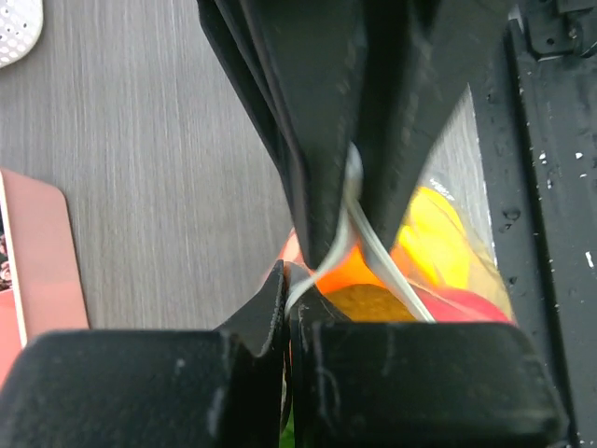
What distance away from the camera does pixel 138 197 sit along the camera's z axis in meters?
0.373

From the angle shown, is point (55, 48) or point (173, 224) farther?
point (55, 48)

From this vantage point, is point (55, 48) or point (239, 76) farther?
point (55, 48)

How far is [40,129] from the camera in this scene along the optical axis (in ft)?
1.313

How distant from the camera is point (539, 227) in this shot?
0.319 meters

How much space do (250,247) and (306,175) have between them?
0.924 ft

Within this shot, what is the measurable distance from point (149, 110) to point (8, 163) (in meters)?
0.175

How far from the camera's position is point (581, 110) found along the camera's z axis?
314mm

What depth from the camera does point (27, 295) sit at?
298 millimetres

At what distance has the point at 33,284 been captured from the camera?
1.008 ft

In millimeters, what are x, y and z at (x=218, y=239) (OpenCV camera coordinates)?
(-78, 13, 355)

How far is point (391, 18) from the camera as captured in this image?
64 millimetres

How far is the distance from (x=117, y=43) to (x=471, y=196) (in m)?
0.399

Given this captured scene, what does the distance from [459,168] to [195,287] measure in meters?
0.270

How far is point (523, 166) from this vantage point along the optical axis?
33.1 centimetres

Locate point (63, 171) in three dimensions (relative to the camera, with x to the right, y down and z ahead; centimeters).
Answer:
(-25.3, -5.9, 39.0)

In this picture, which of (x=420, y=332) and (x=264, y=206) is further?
(x=264, y=206)
